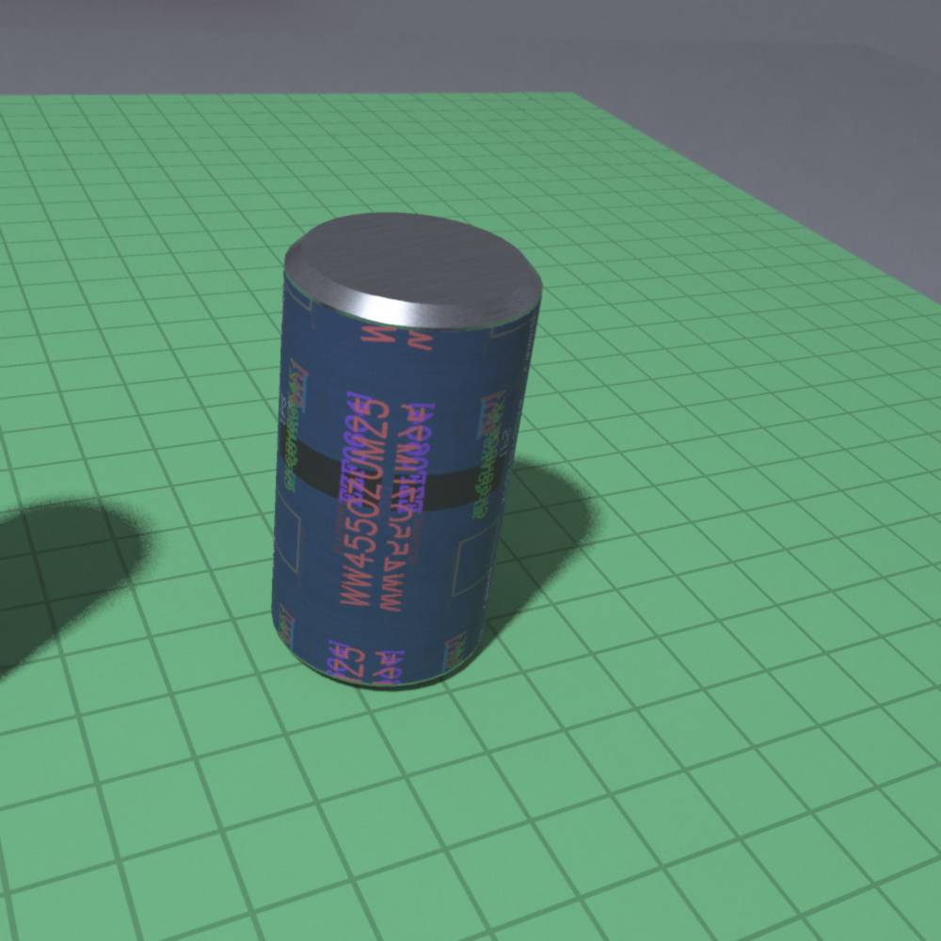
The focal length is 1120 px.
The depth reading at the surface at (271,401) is 45 centimeters.
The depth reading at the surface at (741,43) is 524 centimeters.
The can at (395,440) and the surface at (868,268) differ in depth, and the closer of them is the can at (395,440).
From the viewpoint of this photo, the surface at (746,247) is 67 centimeters away.
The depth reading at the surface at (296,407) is 29 centimeters.
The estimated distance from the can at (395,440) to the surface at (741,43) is 550 centimeters.
